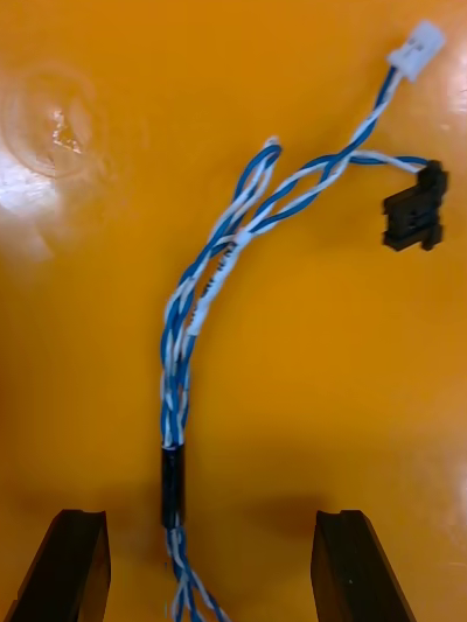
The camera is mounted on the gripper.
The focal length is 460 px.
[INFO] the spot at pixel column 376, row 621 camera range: 7.6cm
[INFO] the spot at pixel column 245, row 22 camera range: 8.1cm
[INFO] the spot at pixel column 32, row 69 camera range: 8.3cm
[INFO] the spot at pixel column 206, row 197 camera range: 8.9cm
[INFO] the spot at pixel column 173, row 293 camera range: 9.3cm
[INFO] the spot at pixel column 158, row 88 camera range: 8.4cm
